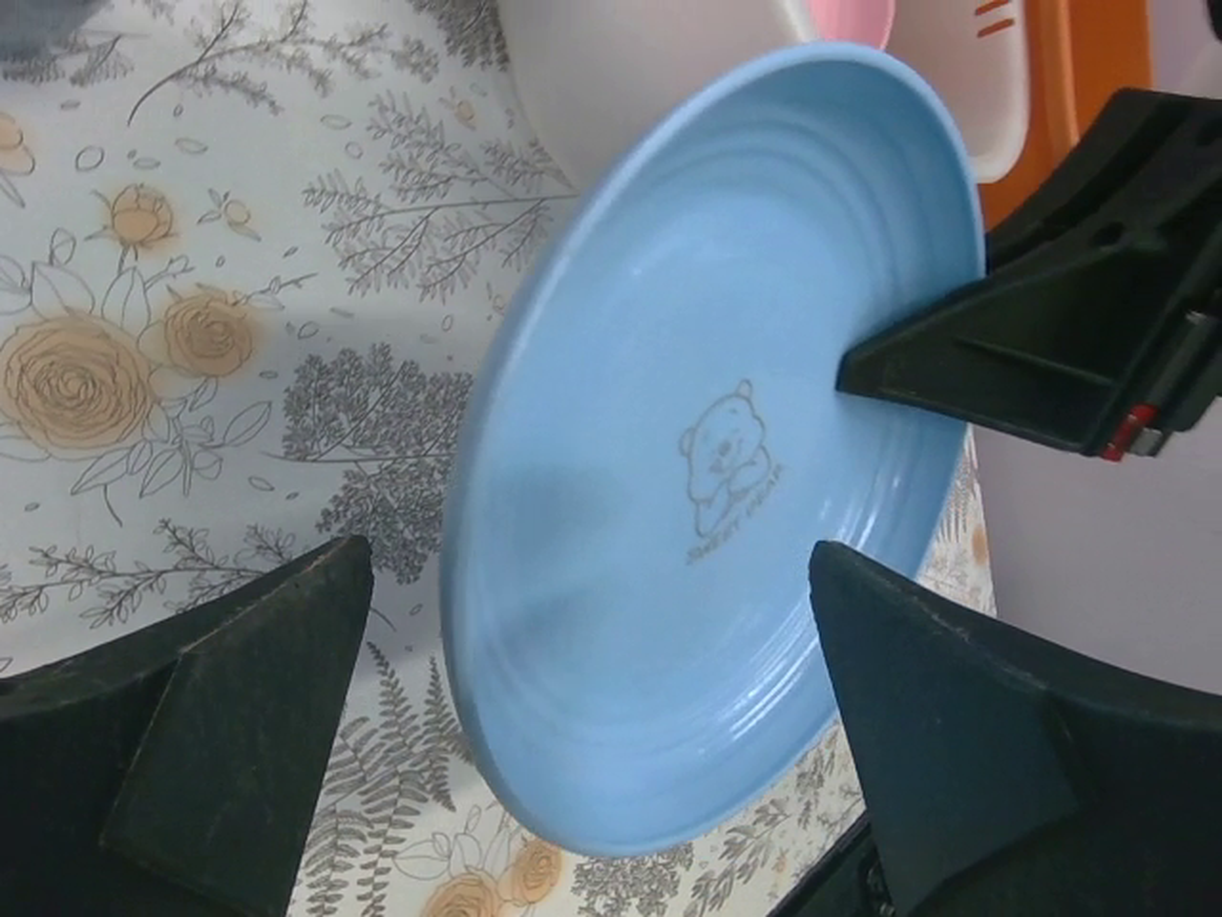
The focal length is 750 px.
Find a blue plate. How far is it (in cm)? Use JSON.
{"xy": [663, 449], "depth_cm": 18.4}
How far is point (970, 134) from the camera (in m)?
0.386
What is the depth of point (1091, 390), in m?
0.227
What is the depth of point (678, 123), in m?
0.125
